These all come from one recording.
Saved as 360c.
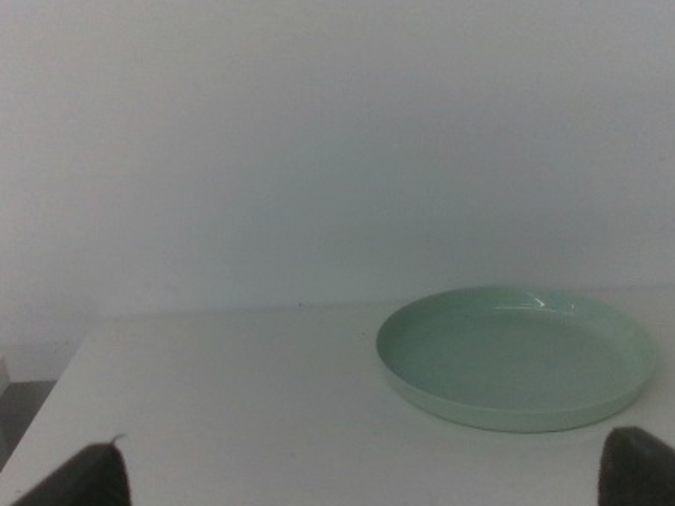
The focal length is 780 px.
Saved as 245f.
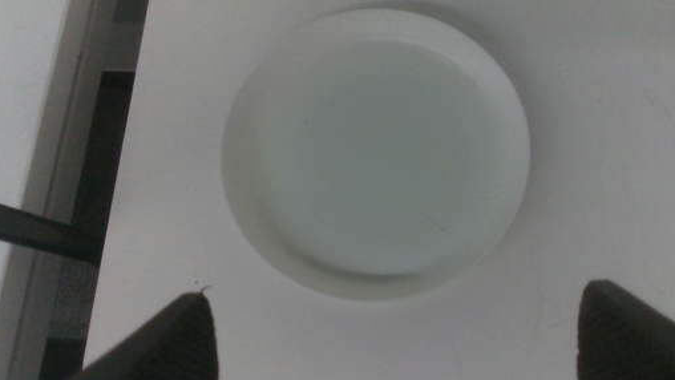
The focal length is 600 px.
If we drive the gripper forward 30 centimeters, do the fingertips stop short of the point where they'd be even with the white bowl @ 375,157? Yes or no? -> no
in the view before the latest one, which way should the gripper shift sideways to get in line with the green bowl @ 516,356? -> right
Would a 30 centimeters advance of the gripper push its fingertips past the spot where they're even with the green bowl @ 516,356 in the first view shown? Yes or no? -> no
